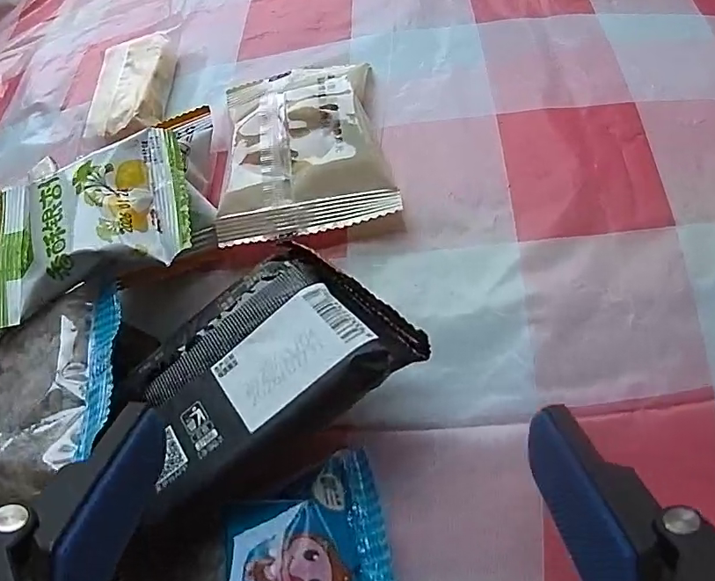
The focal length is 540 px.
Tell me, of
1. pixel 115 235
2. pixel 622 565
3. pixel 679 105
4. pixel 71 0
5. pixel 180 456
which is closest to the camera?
pixel 622 565

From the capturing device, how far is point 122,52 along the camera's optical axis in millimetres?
238

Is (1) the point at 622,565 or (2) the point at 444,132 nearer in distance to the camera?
(1) the point at 622,565

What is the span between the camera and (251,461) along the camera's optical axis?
4.79 inches

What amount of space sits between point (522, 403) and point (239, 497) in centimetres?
8.3

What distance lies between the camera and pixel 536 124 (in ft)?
0.61

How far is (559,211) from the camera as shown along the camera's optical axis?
170 mm

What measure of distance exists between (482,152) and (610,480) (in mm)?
132

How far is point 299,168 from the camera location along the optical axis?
185mm

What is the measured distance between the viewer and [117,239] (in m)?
0.15

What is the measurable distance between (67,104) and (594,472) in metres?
0.30

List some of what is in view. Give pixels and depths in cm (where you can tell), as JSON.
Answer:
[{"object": "small clear-wrapped pale bar", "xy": [131, 83]}, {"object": "red-and-white checked plastic cloth", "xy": [604, 113], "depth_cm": 18.1}, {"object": "beige packet", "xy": [305, 157], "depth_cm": 18.6}, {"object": "black packet", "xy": [270, 368], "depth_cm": 13.2}]

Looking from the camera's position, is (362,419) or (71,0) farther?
(71,0)

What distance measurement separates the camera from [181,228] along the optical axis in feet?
0.55

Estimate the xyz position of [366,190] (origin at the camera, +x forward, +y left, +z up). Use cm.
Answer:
(18.1, -0.3, 3.4)

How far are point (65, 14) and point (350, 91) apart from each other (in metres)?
0.27

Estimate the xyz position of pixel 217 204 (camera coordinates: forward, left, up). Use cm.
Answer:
(19.2, 5.1, 3.1)

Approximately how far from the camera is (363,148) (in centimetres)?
18.4
